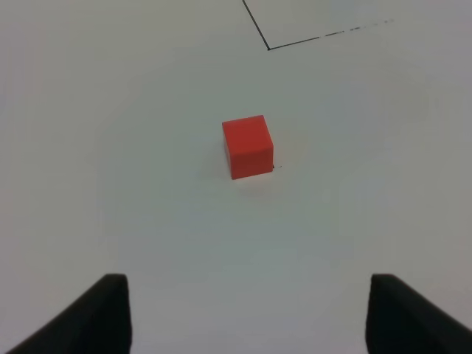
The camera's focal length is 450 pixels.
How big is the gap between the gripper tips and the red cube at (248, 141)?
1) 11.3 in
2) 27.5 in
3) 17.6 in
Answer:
1
